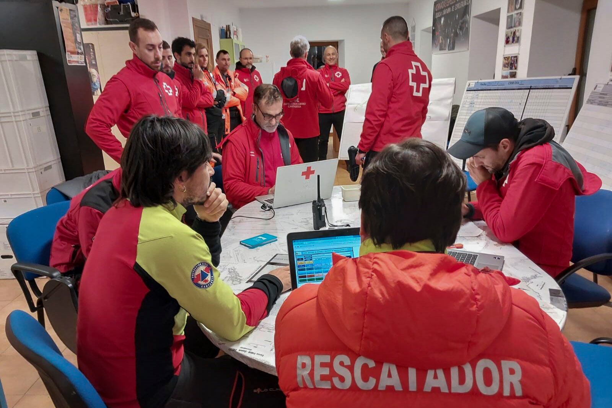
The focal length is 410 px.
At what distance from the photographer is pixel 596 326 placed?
231 cm

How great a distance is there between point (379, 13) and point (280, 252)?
31.3ft

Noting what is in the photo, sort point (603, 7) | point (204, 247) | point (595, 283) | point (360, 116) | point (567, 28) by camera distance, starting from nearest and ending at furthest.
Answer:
point (204, 247) → point (595, 283) → point (603, 7) → point (567, 28) → point (360, 116)

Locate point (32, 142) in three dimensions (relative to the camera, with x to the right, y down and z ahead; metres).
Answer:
(-1.95, -0.44, 2.91)

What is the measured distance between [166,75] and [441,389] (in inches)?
117

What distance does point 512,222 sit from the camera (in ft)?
5.16

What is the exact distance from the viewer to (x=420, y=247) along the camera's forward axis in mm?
757

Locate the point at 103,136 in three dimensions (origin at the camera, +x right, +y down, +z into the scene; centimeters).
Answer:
(-132, -44, 265)

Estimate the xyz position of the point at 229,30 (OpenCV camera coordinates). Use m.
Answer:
(-1.55, -3.50, 8.23)

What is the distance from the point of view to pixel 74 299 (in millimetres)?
1536

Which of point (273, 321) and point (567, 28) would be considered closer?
point (273, 321)

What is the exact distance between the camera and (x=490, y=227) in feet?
5.58

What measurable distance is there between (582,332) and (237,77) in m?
5.09

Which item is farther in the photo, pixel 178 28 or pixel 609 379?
pixel 178 28

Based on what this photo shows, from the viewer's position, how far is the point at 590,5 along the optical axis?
4.14 m

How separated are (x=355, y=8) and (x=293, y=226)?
360 inches

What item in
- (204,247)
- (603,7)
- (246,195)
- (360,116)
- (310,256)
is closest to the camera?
(204,247)

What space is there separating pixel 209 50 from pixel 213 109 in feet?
7.30

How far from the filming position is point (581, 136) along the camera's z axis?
10.3 feet

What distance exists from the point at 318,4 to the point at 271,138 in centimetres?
808

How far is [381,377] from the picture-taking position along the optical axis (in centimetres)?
68

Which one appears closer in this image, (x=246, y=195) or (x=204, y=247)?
(x=204, y=247)

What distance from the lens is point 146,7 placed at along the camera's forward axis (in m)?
4.63
